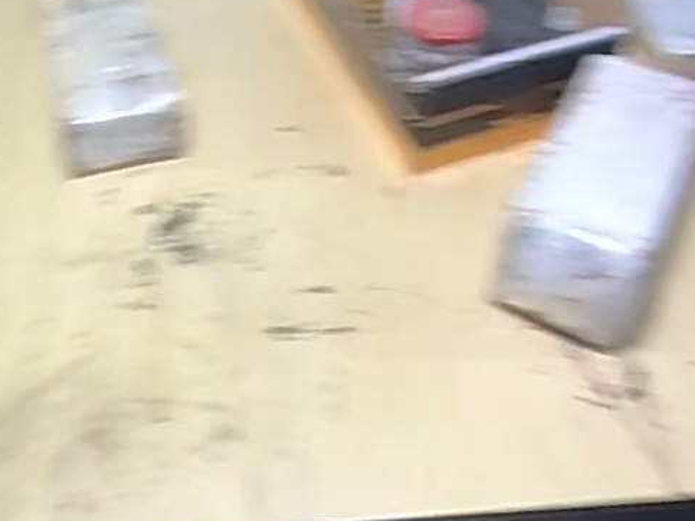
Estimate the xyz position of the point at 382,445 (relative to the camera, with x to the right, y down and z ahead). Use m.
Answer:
(0.023, 0.125, 0.588)

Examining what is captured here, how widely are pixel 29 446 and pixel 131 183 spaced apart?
0.809 ft

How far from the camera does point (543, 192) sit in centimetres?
61.3

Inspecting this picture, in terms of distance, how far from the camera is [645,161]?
24.46 inches

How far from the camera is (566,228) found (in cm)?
59.7

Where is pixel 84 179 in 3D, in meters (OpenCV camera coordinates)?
(-0.227, -0.070, 0.728)

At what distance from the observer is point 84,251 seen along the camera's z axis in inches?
28.19

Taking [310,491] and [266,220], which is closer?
[310,491]

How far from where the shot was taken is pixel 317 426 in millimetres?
598

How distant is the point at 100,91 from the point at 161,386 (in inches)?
11.31

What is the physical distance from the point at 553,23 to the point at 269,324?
403mm

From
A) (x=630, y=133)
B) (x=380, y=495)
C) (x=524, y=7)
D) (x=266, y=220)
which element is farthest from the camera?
(x=524, y=7)

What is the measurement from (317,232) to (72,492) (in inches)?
11.20

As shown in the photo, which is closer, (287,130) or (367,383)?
(367,383)

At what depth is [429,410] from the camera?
1.976 feet

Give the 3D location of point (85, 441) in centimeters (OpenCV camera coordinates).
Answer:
(-18.1, 12.4, 59.0)

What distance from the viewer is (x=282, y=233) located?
722mm

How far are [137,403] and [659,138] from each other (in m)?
0.426

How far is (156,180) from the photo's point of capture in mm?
742

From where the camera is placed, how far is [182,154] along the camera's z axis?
76.8 cm

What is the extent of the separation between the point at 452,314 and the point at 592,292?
0.109 meters

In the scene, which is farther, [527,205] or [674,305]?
[674,305]

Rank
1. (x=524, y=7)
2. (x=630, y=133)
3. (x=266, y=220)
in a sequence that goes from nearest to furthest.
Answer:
(x=630, y=133) → (x=266, y=220) → (x=524, y=7)
